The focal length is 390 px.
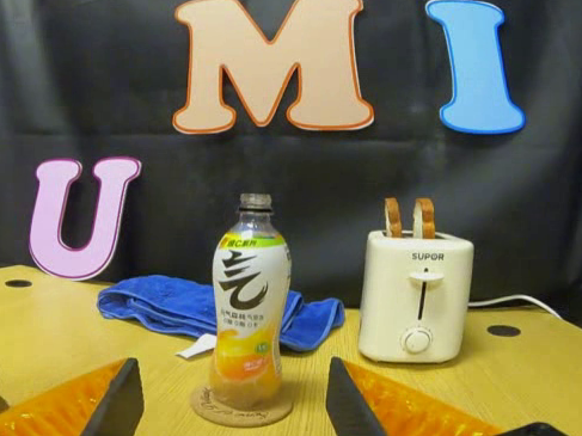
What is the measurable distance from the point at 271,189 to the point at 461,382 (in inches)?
18.96

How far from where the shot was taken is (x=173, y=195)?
71.7cm

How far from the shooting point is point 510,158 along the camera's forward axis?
0.631 m

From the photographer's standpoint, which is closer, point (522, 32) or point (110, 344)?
point (110, 344)

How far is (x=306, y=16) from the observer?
0.661m

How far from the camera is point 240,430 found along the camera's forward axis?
0.300 metres

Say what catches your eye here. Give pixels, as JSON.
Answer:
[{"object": "water bottle", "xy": [249, 314]}]

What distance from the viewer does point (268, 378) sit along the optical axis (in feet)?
1.071

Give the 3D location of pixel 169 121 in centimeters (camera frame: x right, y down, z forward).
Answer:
(-24.1, -22.0, 71.4)

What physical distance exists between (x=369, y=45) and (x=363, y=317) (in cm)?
56.0

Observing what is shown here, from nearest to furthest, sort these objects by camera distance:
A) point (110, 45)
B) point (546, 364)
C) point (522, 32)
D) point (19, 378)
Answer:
1. point (19, 378)
2. point (546, 364)
3. point (522, 32)
4. point (110, 45)

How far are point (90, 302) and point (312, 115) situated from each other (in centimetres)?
56.9

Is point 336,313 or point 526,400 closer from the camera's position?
point 526,400

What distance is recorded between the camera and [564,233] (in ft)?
2.007

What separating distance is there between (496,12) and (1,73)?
1212 millimetres

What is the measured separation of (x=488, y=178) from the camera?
0.646 meters

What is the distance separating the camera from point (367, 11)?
662 millimetres

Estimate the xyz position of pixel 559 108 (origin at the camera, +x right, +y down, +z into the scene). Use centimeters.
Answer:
(53.7, -23.1, 58.9)
